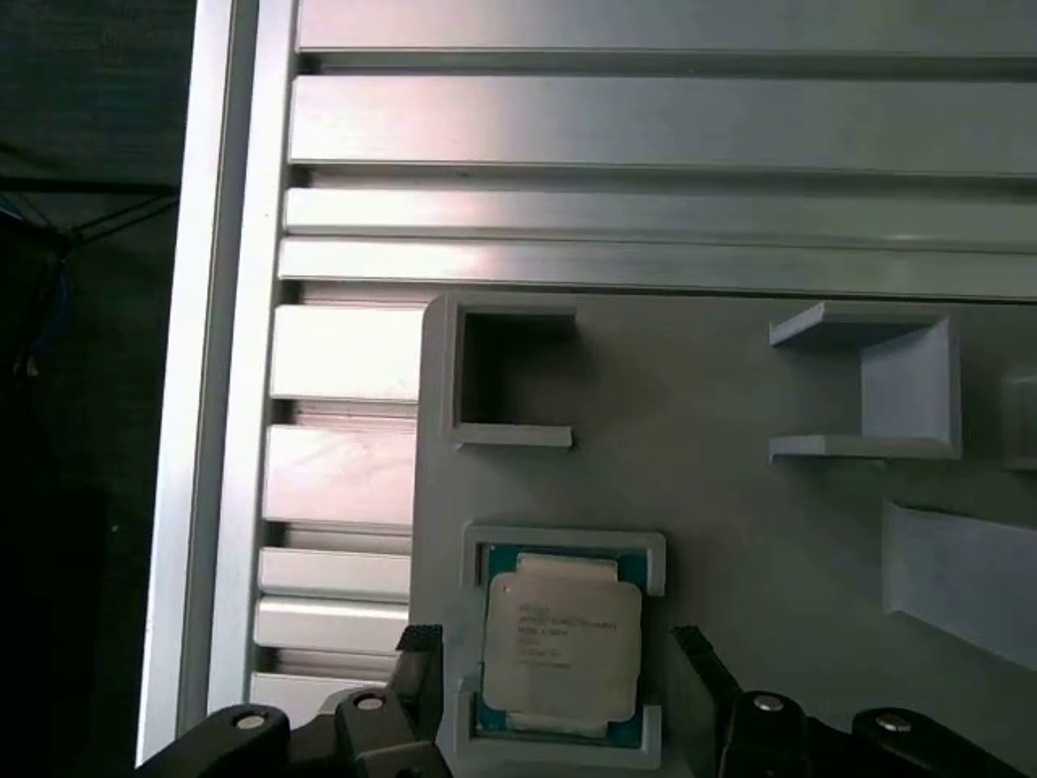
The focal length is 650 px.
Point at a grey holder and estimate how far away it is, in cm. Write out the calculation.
Pixel: (909, 347)
Opposite edges: (864, 305), (865, 457)
Span in pixels = sqrt((865 - 864)**2 + (457 - 305)**2) = 152 px
Actual span ~ 3.7 cm
Depth = focal length * actual span / span in pixels = 650 * 3.7 / 152 = 15.8 cm
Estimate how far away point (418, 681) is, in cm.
11.9
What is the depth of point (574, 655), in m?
0.177
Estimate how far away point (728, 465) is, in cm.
19.4
